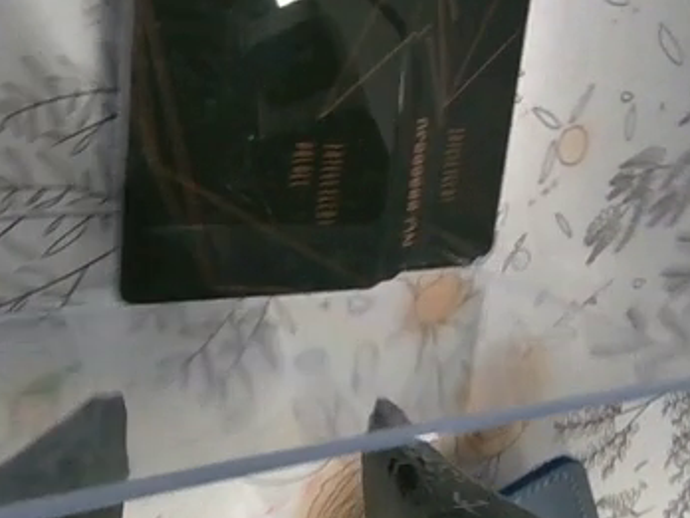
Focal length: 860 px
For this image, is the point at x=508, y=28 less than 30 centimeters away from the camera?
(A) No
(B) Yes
B
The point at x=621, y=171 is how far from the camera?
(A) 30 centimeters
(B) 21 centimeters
B
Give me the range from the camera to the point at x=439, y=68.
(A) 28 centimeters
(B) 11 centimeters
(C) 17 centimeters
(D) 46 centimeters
C
